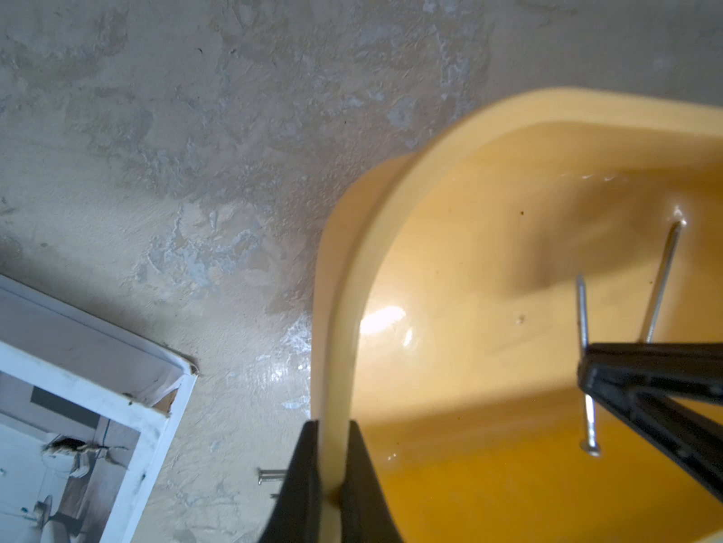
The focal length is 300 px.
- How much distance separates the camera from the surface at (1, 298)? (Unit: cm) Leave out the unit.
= 14.9
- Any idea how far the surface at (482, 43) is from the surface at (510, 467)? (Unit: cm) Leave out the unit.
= 20.4
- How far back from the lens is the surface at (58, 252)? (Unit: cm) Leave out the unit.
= 15.9
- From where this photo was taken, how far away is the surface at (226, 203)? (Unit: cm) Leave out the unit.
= 16.4
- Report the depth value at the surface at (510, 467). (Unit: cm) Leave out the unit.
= 16.4
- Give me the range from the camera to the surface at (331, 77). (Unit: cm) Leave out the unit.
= 15.5
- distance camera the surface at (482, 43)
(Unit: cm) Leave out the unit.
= 16.0
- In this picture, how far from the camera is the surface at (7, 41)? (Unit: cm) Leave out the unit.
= 13.4
